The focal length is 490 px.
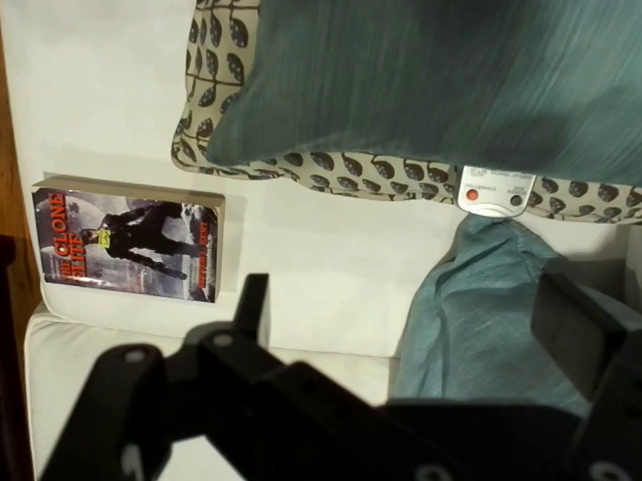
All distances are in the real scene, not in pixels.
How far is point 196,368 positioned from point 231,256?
39.6 cm

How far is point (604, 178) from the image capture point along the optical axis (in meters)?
0.24

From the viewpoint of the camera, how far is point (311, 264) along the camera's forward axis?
507 mm

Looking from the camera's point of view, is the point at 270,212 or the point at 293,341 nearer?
the point at 270,212

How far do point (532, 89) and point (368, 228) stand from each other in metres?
0.30

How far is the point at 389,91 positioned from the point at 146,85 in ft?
1.02

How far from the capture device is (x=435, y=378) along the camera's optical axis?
470 millimetres

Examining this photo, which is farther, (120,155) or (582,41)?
(120,155)

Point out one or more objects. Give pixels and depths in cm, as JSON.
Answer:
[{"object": "remote", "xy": [496, 192], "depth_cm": 31.7}, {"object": "book", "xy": [129, 241], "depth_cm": 46.5}]

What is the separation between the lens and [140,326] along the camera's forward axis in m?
0.55

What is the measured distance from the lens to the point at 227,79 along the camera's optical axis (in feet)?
1.05

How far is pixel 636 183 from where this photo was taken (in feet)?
0.81

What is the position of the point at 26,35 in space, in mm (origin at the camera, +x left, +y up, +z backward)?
(262, 183, -431)

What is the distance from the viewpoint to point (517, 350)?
1.340ft

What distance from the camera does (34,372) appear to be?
1.945ft

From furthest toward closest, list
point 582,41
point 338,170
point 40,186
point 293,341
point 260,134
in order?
point 293,341 > point 40,186 > point 338,170 > point 260,134 > point 582,41

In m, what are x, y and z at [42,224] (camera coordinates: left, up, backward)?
(0.263, 0.015, -0.456)

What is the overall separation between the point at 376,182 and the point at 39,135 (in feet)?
1.08
